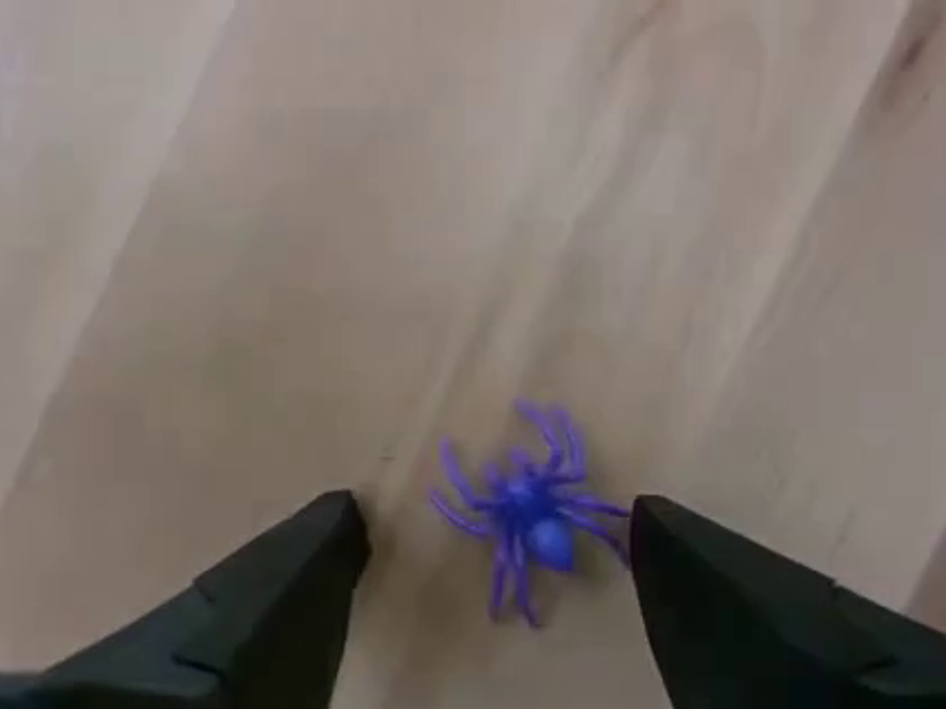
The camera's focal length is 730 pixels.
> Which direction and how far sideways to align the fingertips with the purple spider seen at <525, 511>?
right by 0.003 metres
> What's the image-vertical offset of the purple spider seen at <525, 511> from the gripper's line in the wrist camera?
up by 0.005 metres
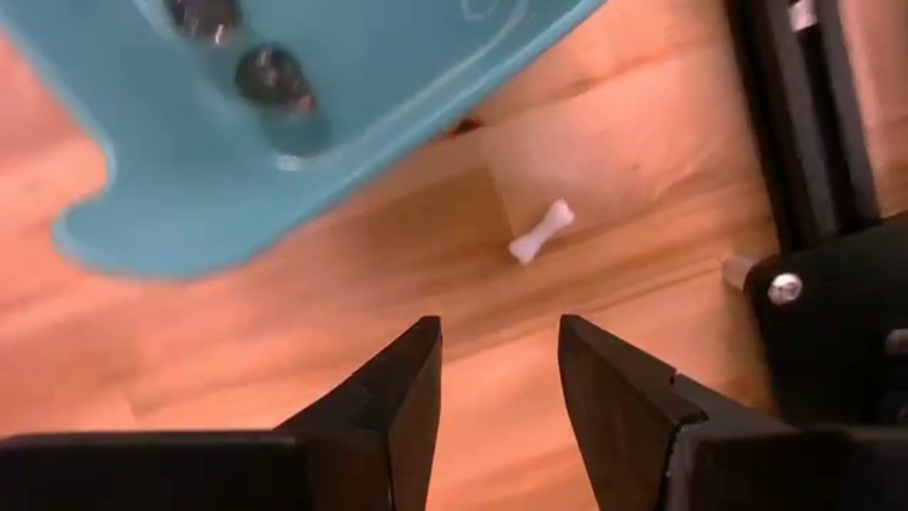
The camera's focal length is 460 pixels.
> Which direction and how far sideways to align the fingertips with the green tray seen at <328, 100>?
left by 0.056 metres
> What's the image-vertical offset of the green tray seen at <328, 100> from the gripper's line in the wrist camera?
up by 0.050 metres
